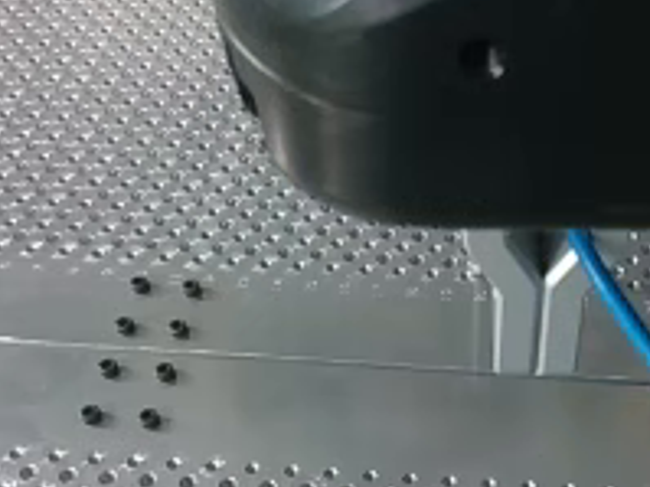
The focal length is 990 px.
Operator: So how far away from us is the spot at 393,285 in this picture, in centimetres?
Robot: Approx. 58.1 cm
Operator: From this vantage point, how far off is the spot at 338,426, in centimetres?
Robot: Approx. 51.7 cm
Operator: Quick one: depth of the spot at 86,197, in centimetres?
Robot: Approx. 65.4 cm
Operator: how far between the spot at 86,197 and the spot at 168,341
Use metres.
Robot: Approx. 0.134 m
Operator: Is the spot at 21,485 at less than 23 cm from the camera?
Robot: No
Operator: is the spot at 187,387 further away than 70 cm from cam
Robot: No
